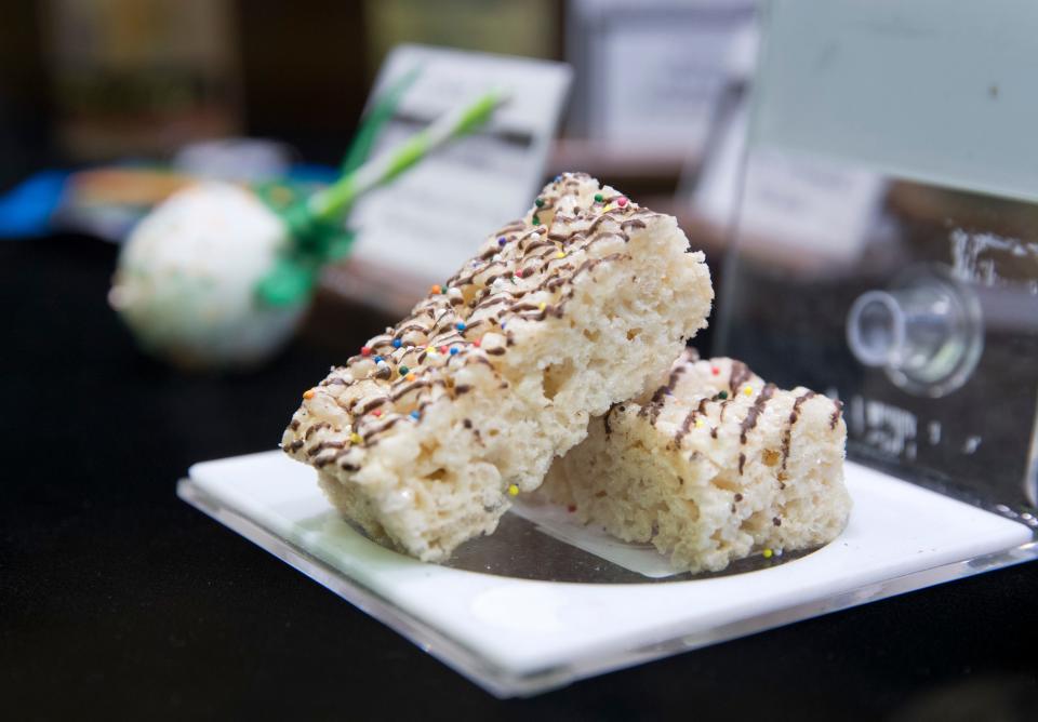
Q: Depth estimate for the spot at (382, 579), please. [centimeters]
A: 38.0 centimeters
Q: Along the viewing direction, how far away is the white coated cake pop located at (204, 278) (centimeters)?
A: 52.5 centimeters
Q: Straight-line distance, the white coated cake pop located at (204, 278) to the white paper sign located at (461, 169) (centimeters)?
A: 7.7 centimeters
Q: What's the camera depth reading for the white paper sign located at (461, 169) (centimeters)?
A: 54.8 centimeters
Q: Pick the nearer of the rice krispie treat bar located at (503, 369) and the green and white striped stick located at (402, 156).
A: the rice krispie treat bar
